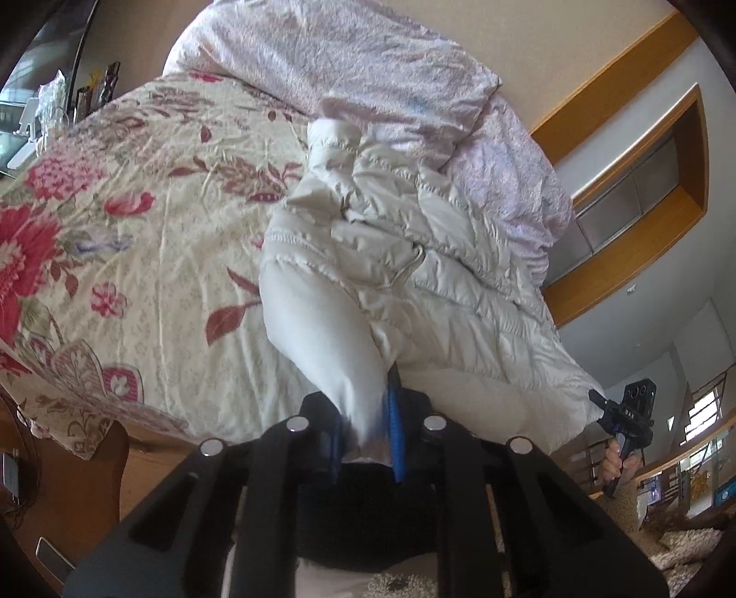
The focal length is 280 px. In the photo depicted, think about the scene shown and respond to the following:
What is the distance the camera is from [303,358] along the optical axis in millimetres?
119

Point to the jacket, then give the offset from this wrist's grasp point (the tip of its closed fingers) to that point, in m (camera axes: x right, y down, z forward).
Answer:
(414, 285), offset (0.040, -0.047, 0.101)

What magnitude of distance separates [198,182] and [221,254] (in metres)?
0.090

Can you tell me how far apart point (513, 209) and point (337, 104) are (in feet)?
1.680

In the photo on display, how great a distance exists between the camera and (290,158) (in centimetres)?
33.2

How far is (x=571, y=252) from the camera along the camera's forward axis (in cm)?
147.7

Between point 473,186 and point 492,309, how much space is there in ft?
1.655

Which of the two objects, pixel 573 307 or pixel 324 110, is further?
pixel 573 307

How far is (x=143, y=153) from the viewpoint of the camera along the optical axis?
184 mm

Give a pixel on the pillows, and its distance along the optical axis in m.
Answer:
(368, 60), 0.408 m

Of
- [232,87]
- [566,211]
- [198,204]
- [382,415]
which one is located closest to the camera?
[382,415]

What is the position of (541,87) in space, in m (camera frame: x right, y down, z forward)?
(0.502, -0.610, 0.516)

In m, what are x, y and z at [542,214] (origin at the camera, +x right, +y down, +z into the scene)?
(0.530, -0.260, 0.703)

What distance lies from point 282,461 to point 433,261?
199 mm

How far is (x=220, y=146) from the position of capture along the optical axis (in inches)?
10.22

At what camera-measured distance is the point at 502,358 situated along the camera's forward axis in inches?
8.82

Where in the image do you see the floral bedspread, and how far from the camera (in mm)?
(138, 239), 154 mm

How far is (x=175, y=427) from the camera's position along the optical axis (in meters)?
0.127

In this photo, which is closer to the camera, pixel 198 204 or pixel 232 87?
pixel 198 204

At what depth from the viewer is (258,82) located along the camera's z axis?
1.215ft
